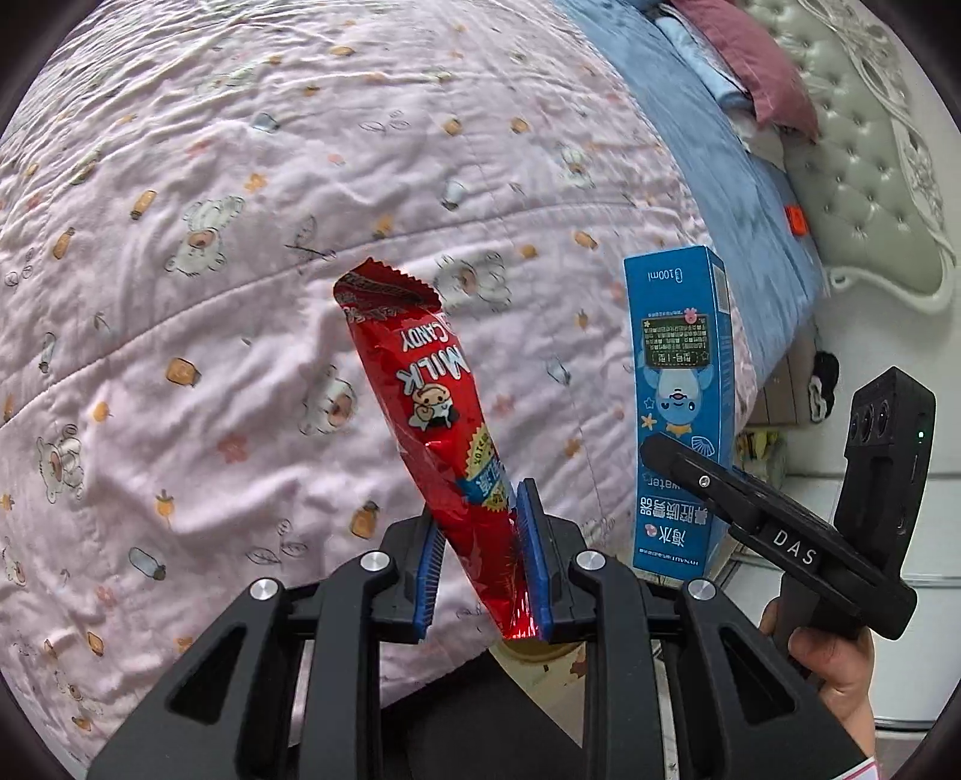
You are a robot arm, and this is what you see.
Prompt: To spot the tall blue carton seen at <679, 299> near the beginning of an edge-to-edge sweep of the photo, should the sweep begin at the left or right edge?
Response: right

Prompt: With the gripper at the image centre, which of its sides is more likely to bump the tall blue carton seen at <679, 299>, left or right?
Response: right

